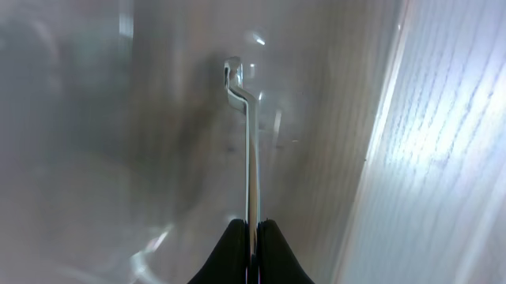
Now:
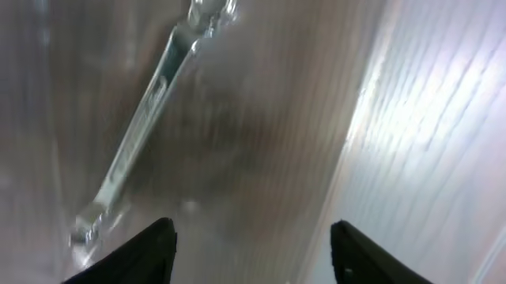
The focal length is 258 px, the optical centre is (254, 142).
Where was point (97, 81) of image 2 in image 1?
[162, 119]
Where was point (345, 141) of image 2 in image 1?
[368, 160]
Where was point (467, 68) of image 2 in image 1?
[474, 92]
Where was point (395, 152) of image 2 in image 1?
[415, 169]
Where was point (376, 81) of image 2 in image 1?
[392, 108]
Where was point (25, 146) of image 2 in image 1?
[106, 172]
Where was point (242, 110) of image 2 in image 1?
[277, 137]
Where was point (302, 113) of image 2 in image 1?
[328, 138]
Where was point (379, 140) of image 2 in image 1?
[399, 159]
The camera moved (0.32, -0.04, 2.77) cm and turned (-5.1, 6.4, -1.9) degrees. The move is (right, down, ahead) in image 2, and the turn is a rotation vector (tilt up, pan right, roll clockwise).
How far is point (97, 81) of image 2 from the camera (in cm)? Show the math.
Same point in image 1: (162, 119)
Lens distortion: small
With the camera's turn undone = (162, 119) rotated by (5.1, -6.4, 1.9) degrees = (128, 90)
Shift in x = 128 - 97 = 31 px
Pixels from centre = 128 - 254 = -126 px
Depth = (focal length × move right - pixels from centre × move ahead) / shift = (258 × 0.32 - (-126) × 2.77) / 31 = (82.56 - (-349.02)) / 31 = 431.58 / 31 = 13.9 cm
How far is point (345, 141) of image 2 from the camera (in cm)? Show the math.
Same point in image 1: (368, 160)
Lens distortion: small
With the camera's turn undone = (368, 160) rotated by (5.1, -6.4, 1.9) degrees = (335, 140)
Shift in x = 335 - 345 = -10 px
Pixels from centre = 335 - 254 = 81 px
Depth = (focal length × move right - pixels from centre × move ahead) / shift = (258 × 0.32 - 81 × 2.77) / (-10) = (82.56 - 224.37) / (-10) = -141.81 / (-10) = 14.2 cm
